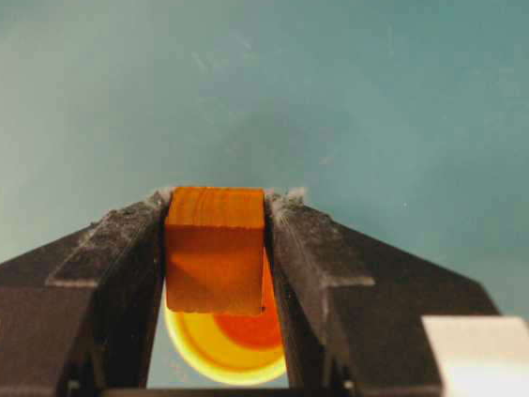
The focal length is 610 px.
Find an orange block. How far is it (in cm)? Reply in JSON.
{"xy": [215, 247], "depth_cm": 13.2}
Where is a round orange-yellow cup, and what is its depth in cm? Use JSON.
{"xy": [228, 353], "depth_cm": 22.9}
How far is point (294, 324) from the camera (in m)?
0.122
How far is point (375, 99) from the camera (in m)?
0.286
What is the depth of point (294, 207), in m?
0.136
